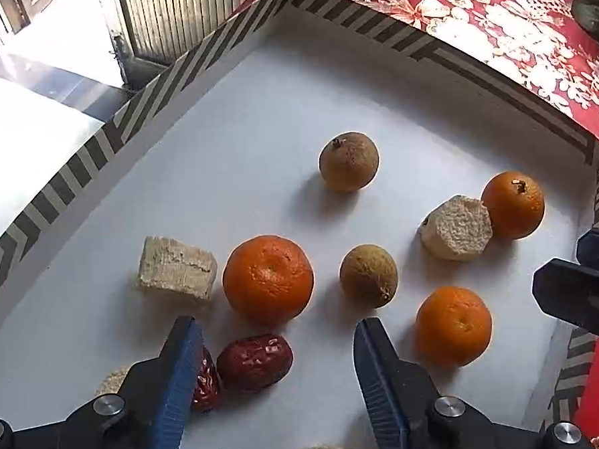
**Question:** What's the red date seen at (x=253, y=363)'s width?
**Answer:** Around 2.8 cm

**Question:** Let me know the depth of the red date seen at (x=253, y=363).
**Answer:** Around 13.9 cm

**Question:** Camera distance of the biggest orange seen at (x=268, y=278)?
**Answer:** Around 14.4 cm

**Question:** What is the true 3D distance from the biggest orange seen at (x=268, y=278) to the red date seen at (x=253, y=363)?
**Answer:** Around 3.1 cm

